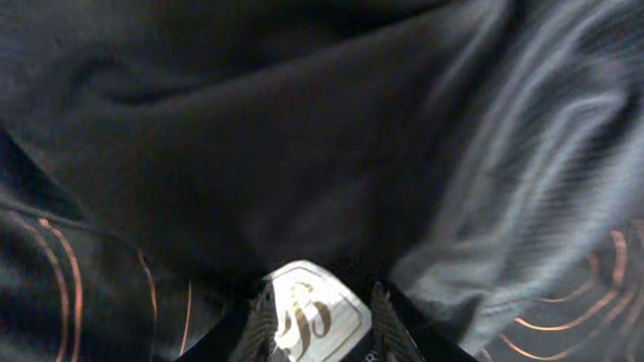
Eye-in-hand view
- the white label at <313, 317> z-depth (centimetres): 10
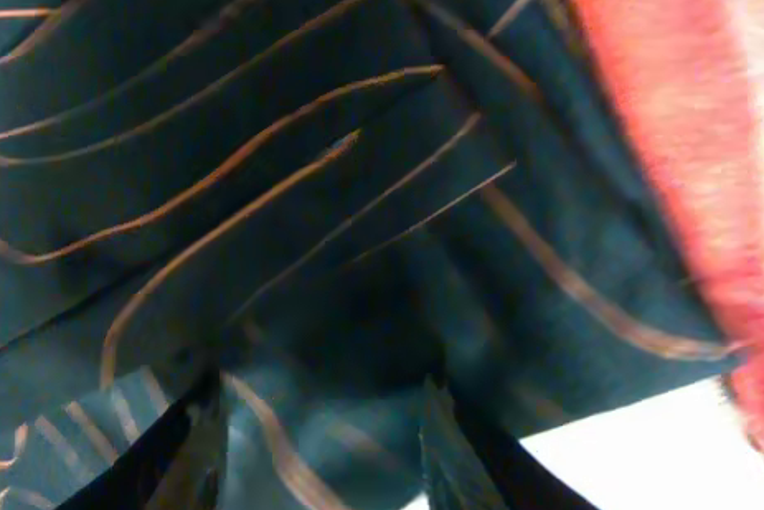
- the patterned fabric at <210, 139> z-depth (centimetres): 8
